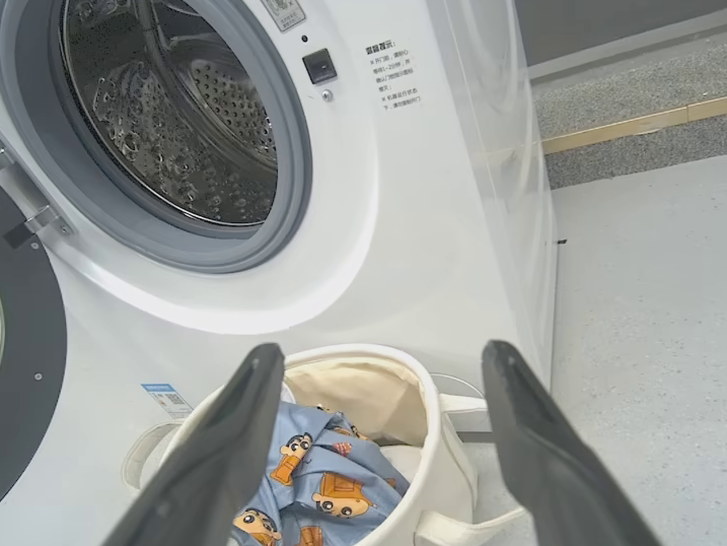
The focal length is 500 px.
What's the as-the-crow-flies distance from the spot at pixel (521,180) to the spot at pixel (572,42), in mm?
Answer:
671
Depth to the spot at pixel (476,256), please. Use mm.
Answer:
446
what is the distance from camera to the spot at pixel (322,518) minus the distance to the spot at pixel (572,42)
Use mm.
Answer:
-642
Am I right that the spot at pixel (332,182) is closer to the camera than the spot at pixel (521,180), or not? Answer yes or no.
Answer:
yes
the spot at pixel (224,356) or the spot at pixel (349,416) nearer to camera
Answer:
spot at pixel (349,416)
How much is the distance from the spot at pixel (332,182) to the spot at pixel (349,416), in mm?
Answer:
280
